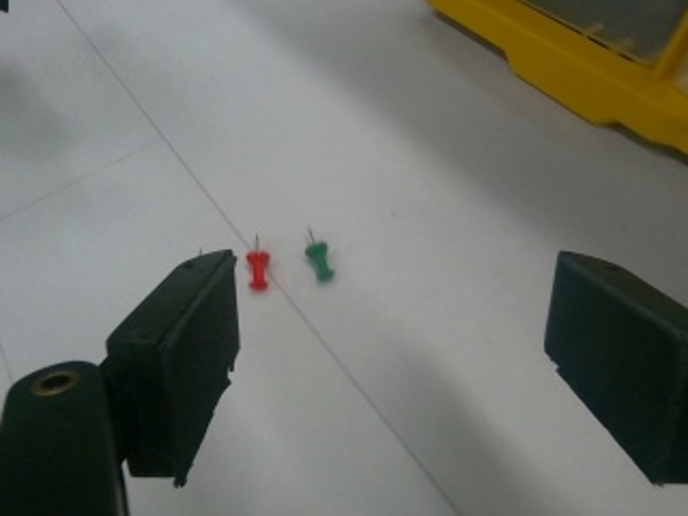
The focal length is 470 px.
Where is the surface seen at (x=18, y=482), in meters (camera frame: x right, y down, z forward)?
(-0.033, 0.023, 0.048)

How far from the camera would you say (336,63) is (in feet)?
0.806

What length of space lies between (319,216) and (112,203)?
0.297ft

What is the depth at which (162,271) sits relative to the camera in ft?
0.594

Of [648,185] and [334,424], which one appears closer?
[334,424]

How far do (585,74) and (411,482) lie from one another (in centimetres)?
17.6

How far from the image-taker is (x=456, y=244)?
180mm

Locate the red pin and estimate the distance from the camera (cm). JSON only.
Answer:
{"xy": [259, 267], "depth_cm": 17.2}

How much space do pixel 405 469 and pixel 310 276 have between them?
0.074 meters

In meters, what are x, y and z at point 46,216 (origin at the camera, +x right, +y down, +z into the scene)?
(-0.127, -0.018, 0.200)

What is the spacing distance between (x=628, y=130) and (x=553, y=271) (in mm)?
87

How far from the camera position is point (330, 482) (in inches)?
5.42

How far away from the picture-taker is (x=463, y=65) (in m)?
0.238

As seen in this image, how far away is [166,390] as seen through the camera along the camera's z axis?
0.215 ft

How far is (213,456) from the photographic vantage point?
0.144m

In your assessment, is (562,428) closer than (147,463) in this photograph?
No

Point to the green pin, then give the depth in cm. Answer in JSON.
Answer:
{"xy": [319, 261], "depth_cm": 17.7}

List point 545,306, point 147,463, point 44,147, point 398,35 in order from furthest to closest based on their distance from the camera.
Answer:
point 398,35, point 44,147, point 545,306, point 147,463

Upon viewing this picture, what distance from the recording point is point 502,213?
0.186 meters
